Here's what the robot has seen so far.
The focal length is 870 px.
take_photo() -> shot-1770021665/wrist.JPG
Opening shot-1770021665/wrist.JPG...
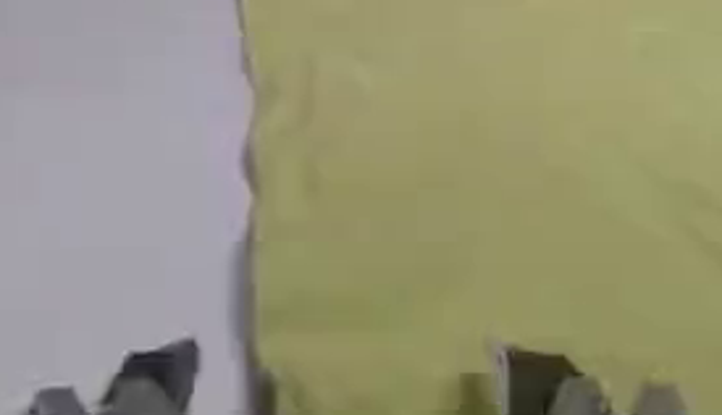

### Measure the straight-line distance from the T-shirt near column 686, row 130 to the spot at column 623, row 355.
~13.7 centimeters

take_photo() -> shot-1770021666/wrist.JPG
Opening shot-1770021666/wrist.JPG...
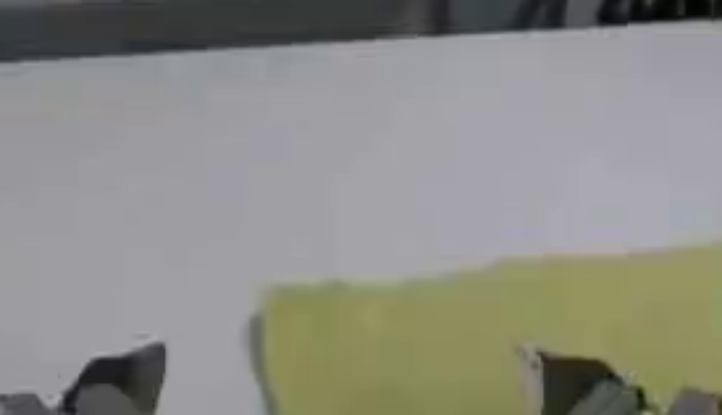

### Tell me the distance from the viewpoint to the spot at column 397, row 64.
~54.9 centimeters

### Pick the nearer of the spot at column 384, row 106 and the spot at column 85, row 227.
the spot at column 85, row 227

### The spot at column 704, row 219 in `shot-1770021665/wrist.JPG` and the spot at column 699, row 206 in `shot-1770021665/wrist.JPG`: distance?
~0.9 centimeters

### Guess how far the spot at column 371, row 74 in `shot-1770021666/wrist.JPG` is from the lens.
~53.1 centimeters

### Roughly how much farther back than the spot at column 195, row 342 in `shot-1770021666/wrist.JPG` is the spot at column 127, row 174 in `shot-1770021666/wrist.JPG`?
~10.4 centimeters

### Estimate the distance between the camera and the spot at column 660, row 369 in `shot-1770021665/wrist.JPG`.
~24.0 centimeters

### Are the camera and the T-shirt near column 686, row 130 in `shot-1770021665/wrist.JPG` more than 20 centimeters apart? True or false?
true

